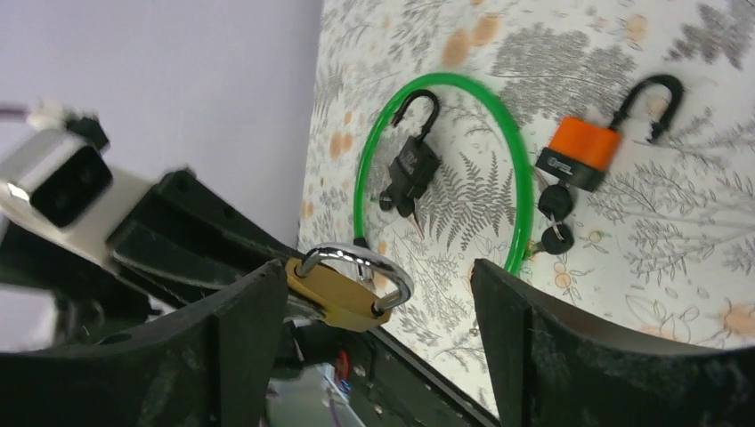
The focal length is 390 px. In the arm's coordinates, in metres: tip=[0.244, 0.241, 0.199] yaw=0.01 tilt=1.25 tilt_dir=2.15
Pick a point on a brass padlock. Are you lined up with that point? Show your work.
Brass padlock: pixel (354, 311)
Where the gripper would land if lowered straight down: (635, 252)
Gap right in the image: about -0.070 m
Gap up in the image: about -0.032 m
Image right, in the arm's axes = (cos(yaw), sin(yaw)) = (cos(0.01), sin(0.01)) = (1.000, 0.010)
Image up, in the arm's axes = (-sin(yaw), cos(yaw)) = (-0.010, 1.000)
Move = gap right * image right + gap up * image up = -0.070 * (1.000, 0.010) + (-0.032) * (-0.010, 1.000) = (-0.070, -0.033) m
Goal = tip + move = (0.244, 0.241) + (-0.070, -0.033) = (0.174, 0.208) m
Distance to move = sqrt((-0.070)^2 + (-0.033)^2) = 0.077 m
Lined up (within 0.02 m)? 0.077 >= 0.02, so no
